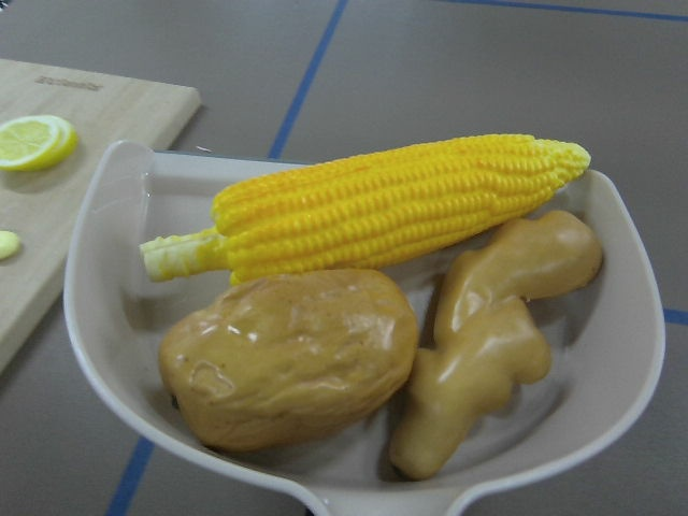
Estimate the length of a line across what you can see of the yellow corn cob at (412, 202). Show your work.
True size ~ 19.4 cm
Endpoints: (143, 254), (584, 170)
Size in the image = sqrt((584 - 143)**2 + (254 - 170)**2) = 449 px
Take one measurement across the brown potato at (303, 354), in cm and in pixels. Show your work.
True size ~ 8.3 cm
Endpoints: (164, 384), (417, 331)
Size in the image = sqrt((417 - 164)**2 + (384 - 331)**2) = 258 px
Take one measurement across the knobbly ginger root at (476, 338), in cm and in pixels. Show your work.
True size ~ 4.5 cm
Endpoints: (436, 319), (547, 373)
Size in the image = sqrt((547 - 436)**2 + (373 - 319)**2) = 123 px
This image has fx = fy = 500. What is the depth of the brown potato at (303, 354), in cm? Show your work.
Distance from the camera = focal length * true size / size in the image = 500 * 8.3 / 258 = 16.1 cm
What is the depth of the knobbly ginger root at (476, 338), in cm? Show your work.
Distance from the camera = focal length * true size / size in the image = 500 * 4.5 / 123 = 18.3 cm
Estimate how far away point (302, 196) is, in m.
0.190
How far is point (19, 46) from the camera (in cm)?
52.0
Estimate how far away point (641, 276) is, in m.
0.195
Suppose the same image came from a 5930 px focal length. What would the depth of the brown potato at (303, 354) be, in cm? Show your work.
Distance from the camera = focal length * true size / size in the image = 5930 * 8.3 / 258 = 190.8 cm
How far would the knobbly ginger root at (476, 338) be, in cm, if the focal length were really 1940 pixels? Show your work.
Distance from the camera = focal length * true size / size in the image = 1940 * 4.5 / 123 = 71.0 cm
